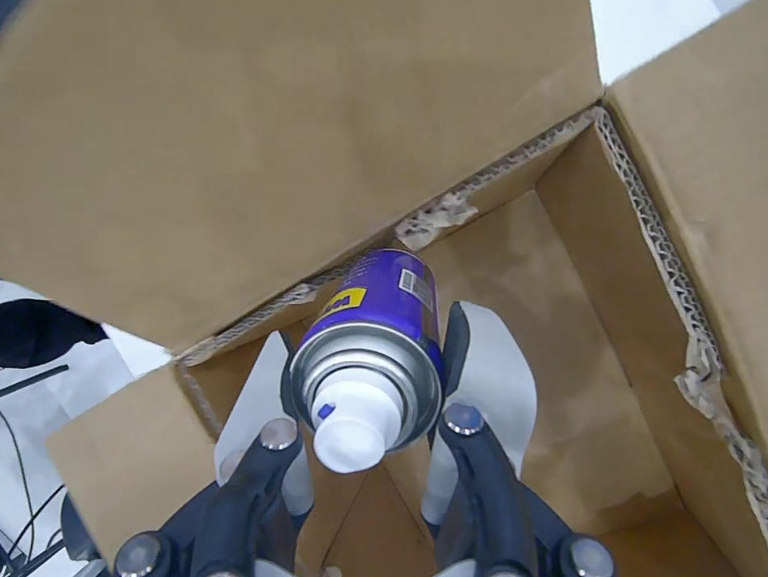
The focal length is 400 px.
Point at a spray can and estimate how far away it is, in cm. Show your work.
Location: (367, 362)
Endpoints: (289, 367), (440, 353)
Apparent size = √((440 − 289)² + (367 − 353)²) = 152 px
Actual size ≈ 4.2 cm
Depth = focal length × actual size ÷ apparent size = 400 × 4.2 ÷ 152 = 11.1 cm
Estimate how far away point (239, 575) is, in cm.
6.0
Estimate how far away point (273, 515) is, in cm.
7.9
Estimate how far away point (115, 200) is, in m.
0.131
